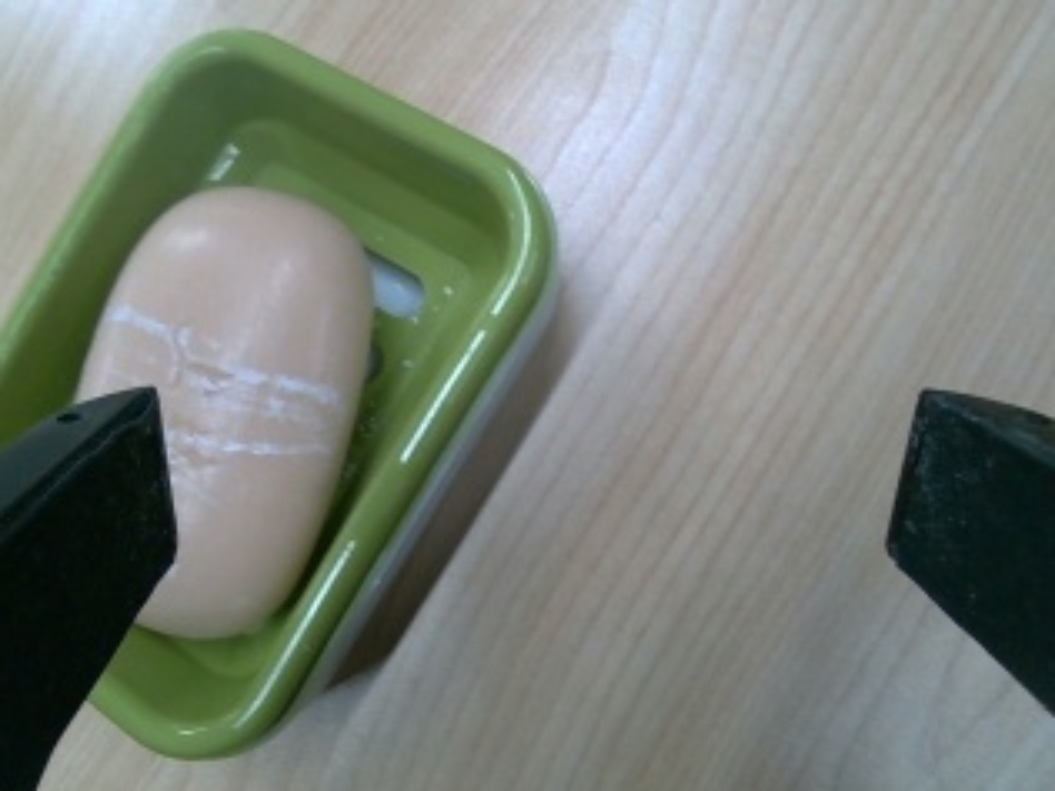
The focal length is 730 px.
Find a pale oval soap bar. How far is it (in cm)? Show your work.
Position in the image: (232, 402)
Edges: (143, 626), (286, 195)
Size in the image = sqrt((286 - 143)^2 + (626 - 195)^2) = 454 px
Actual size ≈ 8.9 cm
Depth = focal length * actual size / size in the image = 730 * 8.9 / 454 = 14.3 cm
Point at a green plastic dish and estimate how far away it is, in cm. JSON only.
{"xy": [482, 335], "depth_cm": 12.9}
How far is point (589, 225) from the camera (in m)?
0.163
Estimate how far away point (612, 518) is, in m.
0.156
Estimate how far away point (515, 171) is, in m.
0.129
